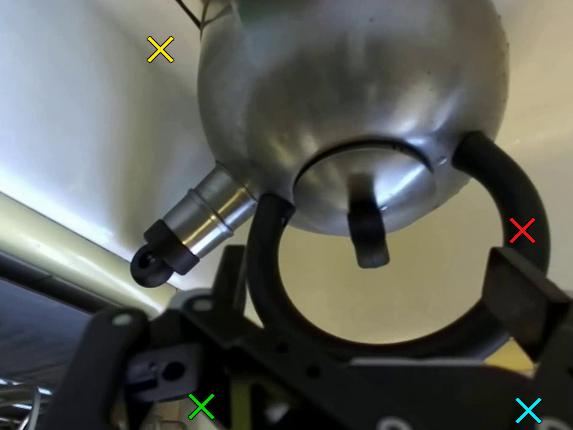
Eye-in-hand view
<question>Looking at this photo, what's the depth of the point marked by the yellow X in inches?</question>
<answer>12.6 inches</answer>
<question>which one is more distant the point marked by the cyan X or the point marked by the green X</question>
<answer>The point marked by the green X</answer>
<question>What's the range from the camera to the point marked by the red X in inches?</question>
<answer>7.5 inches</answer>
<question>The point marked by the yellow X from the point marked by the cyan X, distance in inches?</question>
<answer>12.5 inches</answer>
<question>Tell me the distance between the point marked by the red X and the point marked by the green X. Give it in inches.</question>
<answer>5.9 inches</answer>
